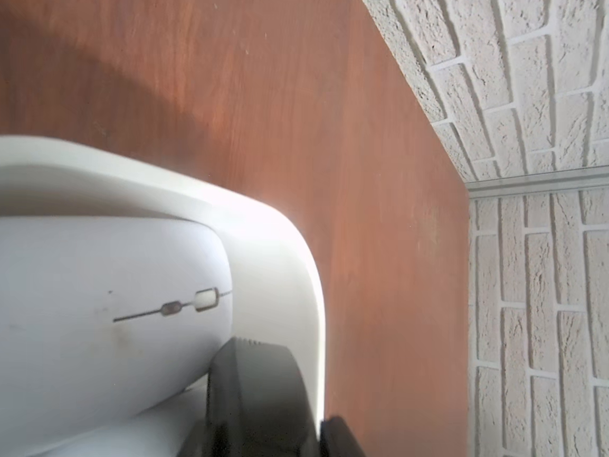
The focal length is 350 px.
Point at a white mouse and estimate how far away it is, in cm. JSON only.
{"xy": [10, 332], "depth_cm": 8.1}
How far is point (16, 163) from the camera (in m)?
0.073
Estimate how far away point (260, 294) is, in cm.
16.8
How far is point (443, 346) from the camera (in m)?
0.574
